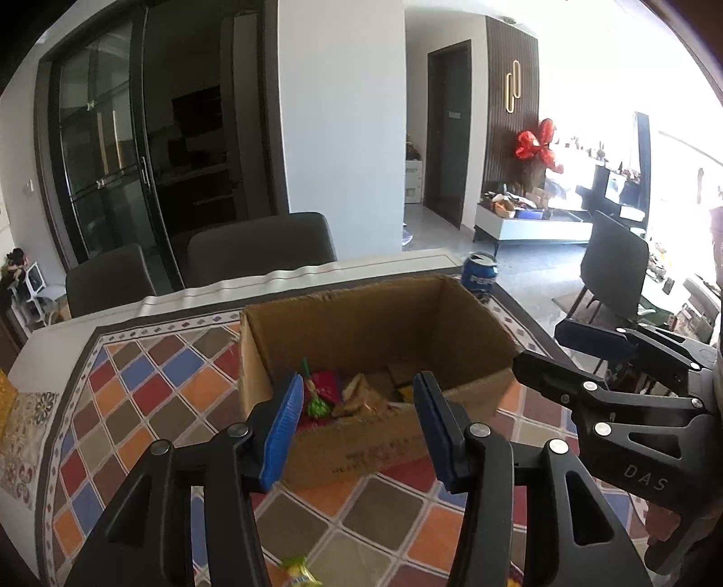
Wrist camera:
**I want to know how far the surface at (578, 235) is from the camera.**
231.0cm

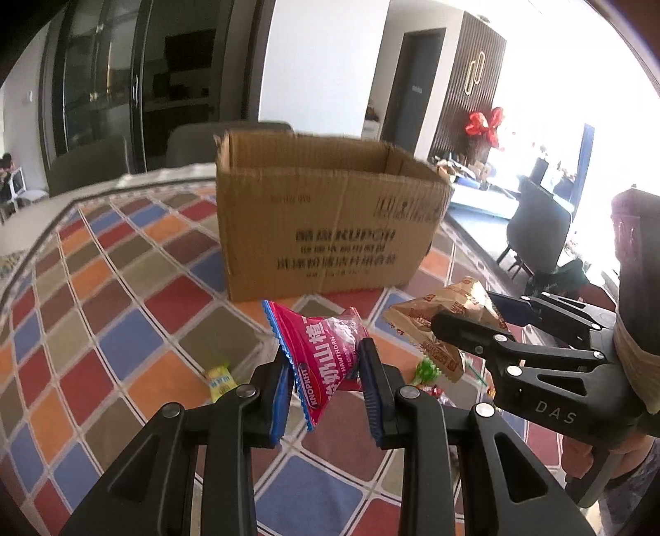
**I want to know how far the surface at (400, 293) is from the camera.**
32.0cm

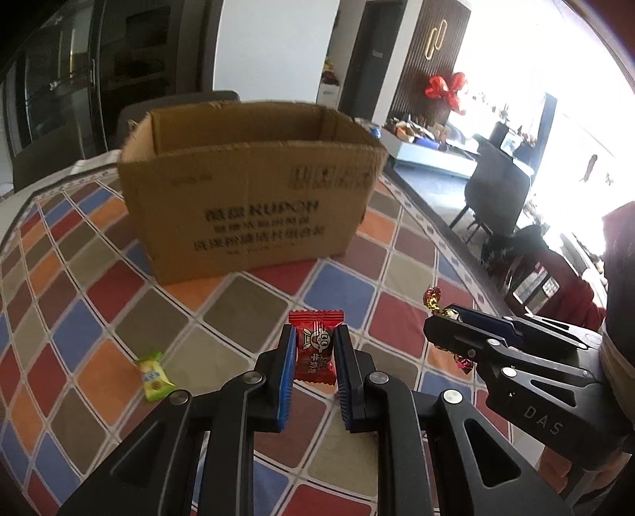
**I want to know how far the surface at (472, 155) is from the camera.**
251.5cm

